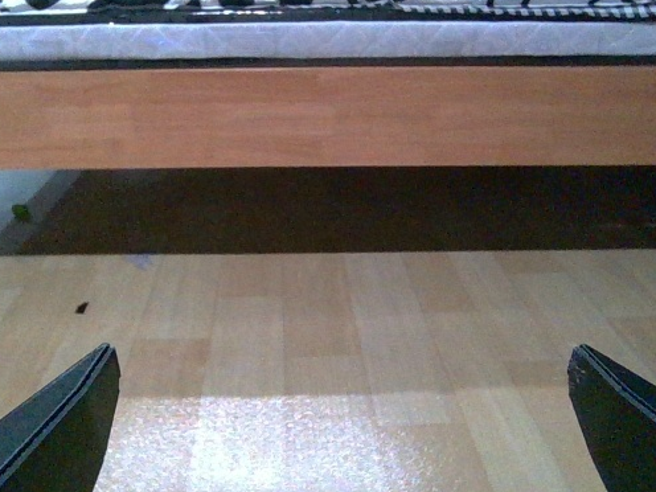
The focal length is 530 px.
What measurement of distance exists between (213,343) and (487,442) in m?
0.466

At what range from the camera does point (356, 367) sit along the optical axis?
2.876ft

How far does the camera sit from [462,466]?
2.337 ft

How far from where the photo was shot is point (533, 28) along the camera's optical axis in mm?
886

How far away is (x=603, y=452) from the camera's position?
0.306 ft

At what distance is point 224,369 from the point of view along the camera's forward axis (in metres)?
0.859

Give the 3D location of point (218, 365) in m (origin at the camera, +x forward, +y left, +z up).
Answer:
(0.867, 0.182, -0.199)

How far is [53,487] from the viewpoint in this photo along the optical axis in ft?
0.248

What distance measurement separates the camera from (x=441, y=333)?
37.42 inches

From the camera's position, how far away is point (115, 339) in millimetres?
906

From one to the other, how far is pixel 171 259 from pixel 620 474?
109.2 centimetres

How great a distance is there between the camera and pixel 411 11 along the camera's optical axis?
91.0 centimetres

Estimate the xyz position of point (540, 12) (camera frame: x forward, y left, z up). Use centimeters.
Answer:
(91.9, -36.3, 40.1)

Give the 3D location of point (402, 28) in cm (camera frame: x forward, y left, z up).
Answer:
(87.2, -12.2, 35.8)
